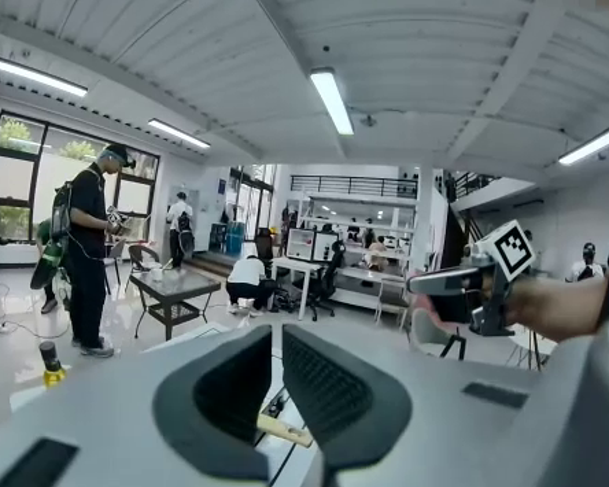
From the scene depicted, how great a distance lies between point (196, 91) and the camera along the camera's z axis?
2.033 meters

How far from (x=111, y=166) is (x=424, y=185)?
4.245 meters

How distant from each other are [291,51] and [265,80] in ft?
2.572

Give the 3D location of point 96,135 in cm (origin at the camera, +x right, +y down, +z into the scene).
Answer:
(-374.8, -196.4, 234.5)

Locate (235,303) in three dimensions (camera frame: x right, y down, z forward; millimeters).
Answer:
(-910, 823, 2622)

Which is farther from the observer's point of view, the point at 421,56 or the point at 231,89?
the point at 231,89

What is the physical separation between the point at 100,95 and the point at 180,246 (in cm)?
287.2

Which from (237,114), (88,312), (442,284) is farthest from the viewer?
(237,114)

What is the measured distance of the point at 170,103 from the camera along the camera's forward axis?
2.069 metres

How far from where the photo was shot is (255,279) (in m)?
2.485

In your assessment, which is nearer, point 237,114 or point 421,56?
point 421,56

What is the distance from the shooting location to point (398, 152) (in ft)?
11.471

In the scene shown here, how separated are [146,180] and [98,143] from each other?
1288 millimetres

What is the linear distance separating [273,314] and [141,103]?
3729mm

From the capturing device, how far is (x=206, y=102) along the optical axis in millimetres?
2308

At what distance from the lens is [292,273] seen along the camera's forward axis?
339.6cm

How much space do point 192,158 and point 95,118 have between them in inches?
91.69

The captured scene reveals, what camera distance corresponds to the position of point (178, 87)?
6.228ft

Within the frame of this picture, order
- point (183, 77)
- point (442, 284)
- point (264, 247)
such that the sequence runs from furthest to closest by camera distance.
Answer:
point (264, 247) > point (183, 77) > point (442, 284)

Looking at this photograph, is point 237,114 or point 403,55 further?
point 237,114

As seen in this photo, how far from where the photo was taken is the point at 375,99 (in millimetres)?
2096

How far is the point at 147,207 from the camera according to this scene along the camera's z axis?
3.754 m

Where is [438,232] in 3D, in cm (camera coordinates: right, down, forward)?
(379.8, -26.3, 547.3)
